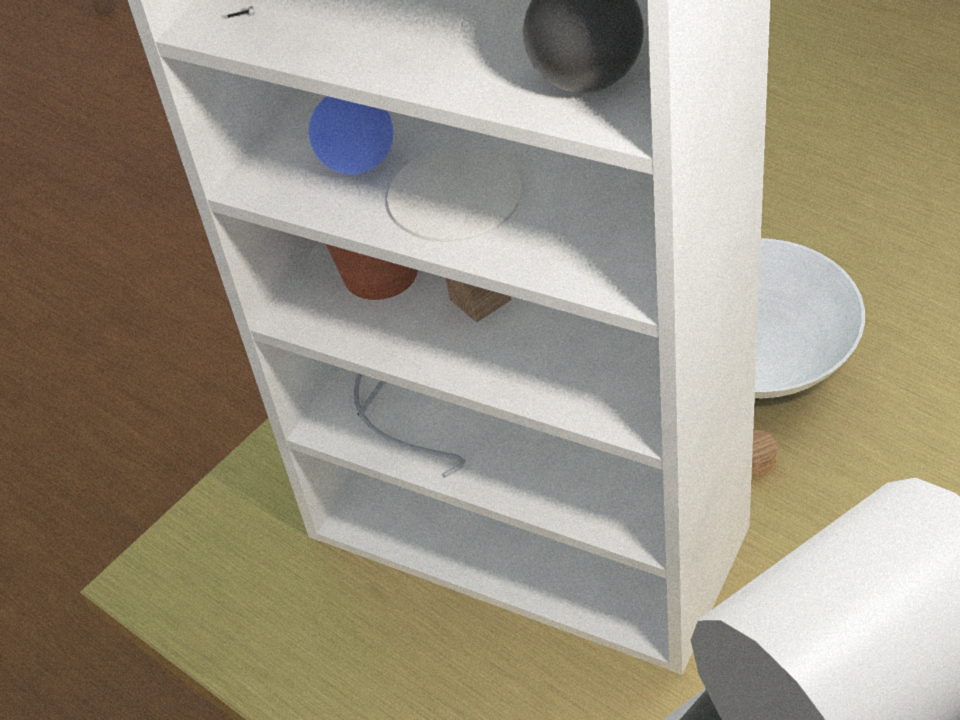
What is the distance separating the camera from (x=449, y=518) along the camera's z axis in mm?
1320

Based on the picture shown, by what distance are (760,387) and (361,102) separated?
621mm

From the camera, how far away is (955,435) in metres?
1.333

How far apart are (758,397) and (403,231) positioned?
474 millimetres

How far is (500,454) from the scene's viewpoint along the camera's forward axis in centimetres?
119.3

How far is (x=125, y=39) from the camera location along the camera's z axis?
11.346 ft

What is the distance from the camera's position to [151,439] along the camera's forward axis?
265.2cm

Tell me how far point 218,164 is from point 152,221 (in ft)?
6.766

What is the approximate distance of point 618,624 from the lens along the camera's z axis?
1.232 m

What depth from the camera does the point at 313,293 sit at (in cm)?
114.8

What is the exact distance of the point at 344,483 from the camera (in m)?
1.347

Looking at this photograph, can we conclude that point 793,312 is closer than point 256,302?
No

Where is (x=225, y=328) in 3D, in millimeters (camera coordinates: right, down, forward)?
(-472, -58, 2812)

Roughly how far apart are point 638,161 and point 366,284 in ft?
1.149

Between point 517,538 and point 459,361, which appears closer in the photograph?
point 459,361

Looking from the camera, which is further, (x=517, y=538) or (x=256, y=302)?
(x=517, y=538)

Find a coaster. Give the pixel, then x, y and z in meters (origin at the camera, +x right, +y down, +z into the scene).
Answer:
(454, 194), at (-0.017, -0.109, 1.001)

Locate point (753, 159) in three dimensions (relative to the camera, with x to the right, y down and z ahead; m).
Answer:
(0.173, -0.127, 0.962)
